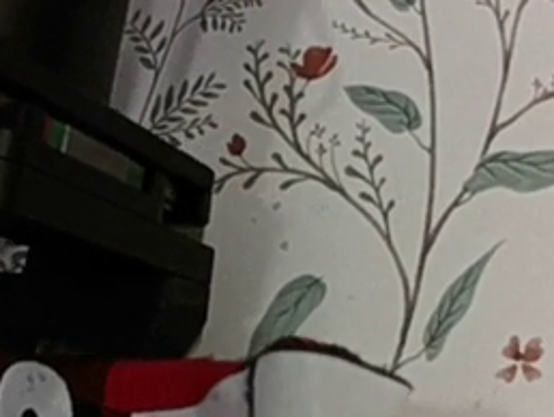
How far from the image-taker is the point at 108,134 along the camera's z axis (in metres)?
0.130

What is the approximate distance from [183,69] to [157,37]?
1.9 cm

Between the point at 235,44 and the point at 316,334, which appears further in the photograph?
the point at 235,44

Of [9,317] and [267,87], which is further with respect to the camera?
[267,87]

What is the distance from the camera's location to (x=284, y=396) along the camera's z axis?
0.084 m

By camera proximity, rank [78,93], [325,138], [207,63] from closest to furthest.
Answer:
[78,93] < [325,138] < [207,63]

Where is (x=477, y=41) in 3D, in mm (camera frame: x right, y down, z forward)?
(54, -45, 190)

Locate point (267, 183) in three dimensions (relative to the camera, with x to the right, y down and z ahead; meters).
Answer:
(-0.002, -0.006, 0.189)

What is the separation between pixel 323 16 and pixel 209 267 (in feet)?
0.303

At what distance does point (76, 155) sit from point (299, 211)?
7.1 centimetres

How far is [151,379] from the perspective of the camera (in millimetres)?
119

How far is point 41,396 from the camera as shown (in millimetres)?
124

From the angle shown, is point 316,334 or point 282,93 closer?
point 316,334

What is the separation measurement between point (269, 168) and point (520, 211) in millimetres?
65

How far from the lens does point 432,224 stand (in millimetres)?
170

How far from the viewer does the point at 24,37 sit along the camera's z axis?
12.5 centimetres

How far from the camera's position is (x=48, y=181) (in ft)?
0.385

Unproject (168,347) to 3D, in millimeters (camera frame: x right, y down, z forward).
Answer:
(-22, 28, 148)

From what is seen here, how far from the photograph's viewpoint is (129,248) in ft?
0.441

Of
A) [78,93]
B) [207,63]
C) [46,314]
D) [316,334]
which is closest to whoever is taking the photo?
[78,93]

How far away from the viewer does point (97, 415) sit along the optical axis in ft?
0.393

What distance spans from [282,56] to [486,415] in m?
0.114
